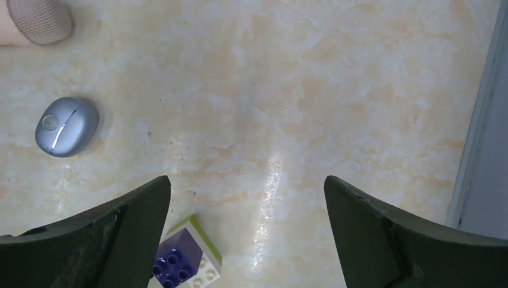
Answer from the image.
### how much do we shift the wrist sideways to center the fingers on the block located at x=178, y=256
Left: 0.060 metres

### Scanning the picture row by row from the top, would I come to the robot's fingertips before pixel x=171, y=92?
No

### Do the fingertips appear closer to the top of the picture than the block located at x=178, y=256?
Yes

